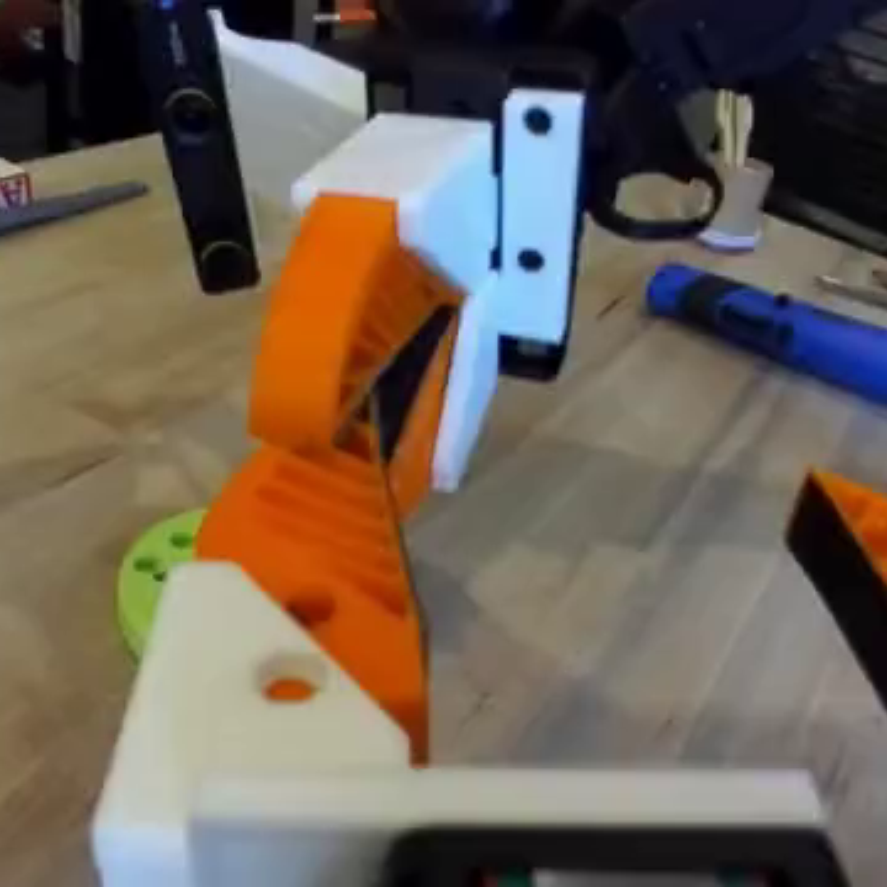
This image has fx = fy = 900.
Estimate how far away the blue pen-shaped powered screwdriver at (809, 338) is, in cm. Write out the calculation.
Real span ≈ 4.6 cm
Endpoints: (799, 371), (820, 308)
Span in pixels = √((820 - 799)² + (371 - 308)²) = 66 px
Distance from the camera = focal length · real span / span in pixels = 900 · 4.6 / 66 = 62.7 cm
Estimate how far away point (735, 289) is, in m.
0.648
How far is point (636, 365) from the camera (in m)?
0.599
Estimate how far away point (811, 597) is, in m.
0.439
